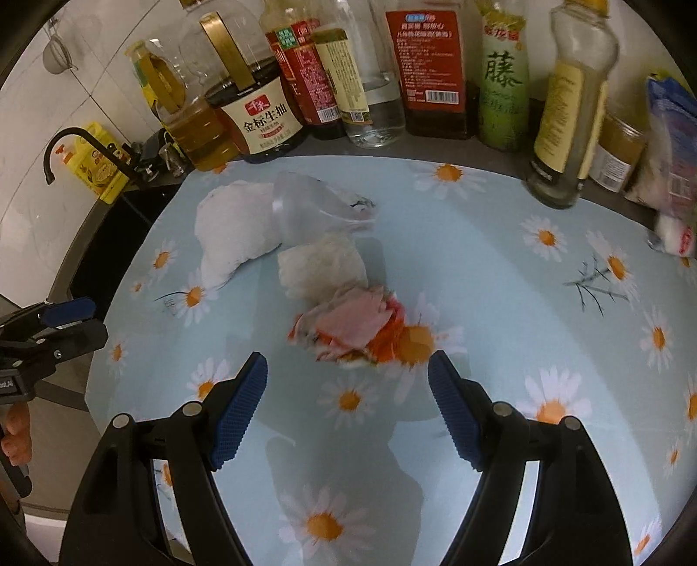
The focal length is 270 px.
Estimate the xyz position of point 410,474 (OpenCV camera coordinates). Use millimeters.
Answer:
(38, 107, 124)

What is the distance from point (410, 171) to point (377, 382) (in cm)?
18.2

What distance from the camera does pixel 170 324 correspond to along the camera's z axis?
0.737 ft

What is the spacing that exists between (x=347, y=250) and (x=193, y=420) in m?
0.12

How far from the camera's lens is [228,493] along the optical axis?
0.463 ft

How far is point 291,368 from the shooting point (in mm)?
174

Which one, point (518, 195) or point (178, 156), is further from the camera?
point (178, 156)

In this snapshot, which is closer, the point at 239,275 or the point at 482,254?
the point at 482,254

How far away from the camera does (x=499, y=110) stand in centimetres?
17.0

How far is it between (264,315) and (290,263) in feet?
0.18

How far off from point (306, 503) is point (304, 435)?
0.161 feet

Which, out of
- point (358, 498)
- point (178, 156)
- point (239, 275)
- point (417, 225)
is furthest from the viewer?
point (178, 156)

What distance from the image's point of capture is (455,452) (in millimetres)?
123

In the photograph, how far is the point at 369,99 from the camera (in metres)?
0.19

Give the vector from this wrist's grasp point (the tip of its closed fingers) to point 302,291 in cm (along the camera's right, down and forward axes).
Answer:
(-2.7, -3.5, 3.4)

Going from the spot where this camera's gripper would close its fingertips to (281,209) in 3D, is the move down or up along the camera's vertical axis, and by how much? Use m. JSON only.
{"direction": "up", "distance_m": 0.090}

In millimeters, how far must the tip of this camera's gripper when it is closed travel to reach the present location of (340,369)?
39

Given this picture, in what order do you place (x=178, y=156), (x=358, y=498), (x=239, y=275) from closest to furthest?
1. (x=358, y=498)
2. (x=239, y=275)
3. (x=178, y=156)

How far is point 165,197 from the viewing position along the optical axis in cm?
42.6

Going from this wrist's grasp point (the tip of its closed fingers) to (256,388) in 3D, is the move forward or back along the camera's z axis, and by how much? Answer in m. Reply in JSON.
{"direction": "back", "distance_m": 0.027}

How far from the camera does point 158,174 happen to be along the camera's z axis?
1.404 ft

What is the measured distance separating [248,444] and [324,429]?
0.06 metres

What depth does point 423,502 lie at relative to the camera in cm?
11.4

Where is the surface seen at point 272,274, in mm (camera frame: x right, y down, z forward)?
(-59, -11, 212)

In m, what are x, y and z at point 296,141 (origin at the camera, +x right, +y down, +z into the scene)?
(-0.060, -0.179, 0.285)

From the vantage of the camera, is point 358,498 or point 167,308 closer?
point 358,498

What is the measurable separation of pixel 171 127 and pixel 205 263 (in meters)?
0.24
